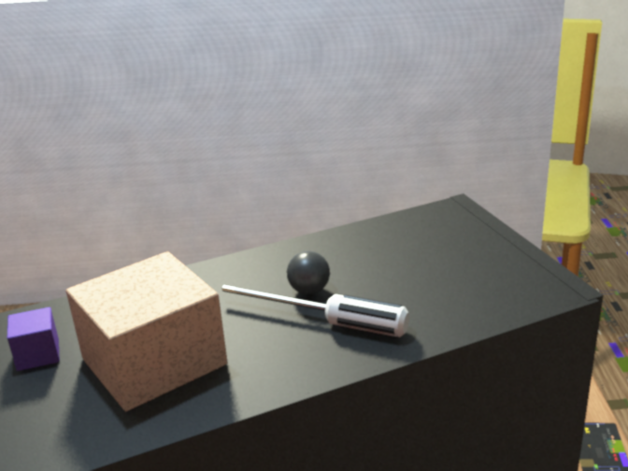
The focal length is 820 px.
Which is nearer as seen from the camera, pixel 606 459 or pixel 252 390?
pixel 252 390

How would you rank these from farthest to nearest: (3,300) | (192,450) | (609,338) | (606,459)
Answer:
(609,338) > (3,300) > (606,459) > (192,450)

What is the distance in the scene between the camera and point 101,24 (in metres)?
1.059

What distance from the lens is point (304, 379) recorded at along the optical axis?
20.15 inches

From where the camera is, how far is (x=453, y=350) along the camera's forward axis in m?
0.530

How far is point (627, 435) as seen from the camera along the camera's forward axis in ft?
6.353

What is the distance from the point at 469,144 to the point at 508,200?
4.52 inches

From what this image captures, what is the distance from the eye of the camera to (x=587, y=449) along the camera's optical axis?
923 mm

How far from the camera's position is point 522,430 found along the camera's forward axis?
0.597 meters

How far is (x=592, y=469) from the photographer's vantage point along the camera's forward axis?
0.896 m

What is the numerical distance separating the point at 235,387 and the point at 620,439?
0.602 metres

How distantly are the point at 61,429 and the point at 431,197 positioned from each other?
806 mm

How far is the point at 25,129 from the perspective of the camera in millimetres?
1123

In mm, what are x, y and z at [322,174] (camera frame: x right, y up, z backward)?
(13, 88, -1177)

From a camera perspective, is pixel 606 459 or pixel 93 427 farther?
pixel 606 459

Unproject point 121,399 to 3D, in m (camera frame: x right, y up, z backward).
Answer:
(-0.116, -0.098, -0.494)

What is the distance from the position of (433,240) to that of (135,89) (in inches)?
23.43
